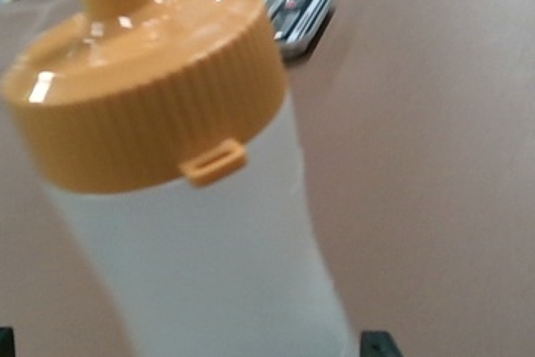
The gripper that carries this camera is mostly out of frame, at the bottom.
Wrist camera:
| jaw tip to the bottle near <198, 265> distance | 2.0 in |
